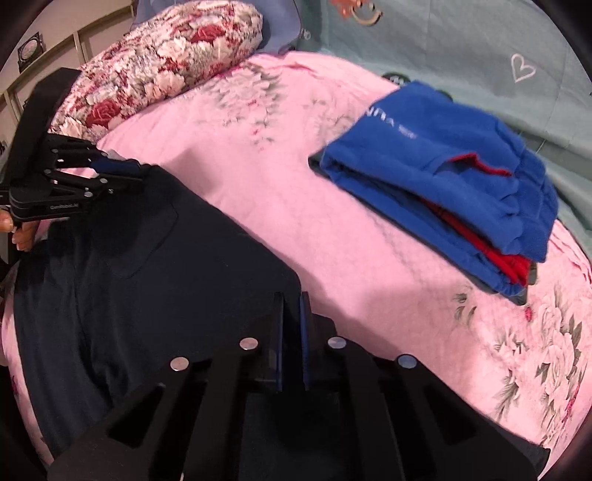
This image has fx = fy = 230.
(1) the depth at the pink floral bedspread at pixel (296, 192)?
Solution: ~20.1 centimetres
